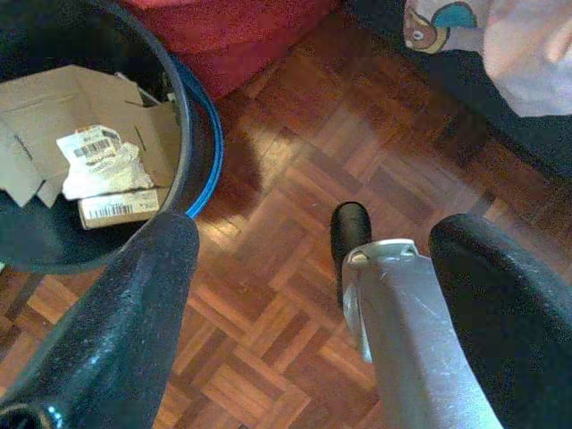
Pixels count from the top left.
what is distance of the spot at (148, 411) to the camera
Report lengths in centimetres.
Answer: Estimated at 6.7 cm.
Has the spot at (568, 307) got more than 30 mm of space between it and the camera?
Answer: yes
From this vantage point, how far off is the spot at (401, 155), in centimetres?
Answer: Close to 62.2 cm.
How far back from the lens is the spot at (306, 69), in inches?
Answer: The camera is 24.5 in from the spot at (306, 69).
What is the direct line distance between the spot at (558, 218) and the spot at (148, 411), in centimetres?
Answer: About 73.2 cm apart.
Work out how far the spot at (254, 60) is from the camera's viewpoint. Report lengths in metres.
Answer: Around 0.553 m.
